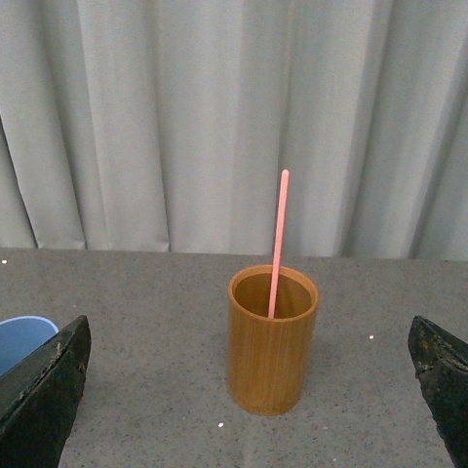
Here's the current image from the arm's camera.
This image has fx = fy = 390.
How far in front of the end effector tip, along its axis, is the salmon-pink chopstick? About 28.0 cm
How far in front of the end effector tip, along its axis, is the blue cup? About 18.7 cm
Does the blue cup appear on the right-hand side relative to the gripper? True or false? False
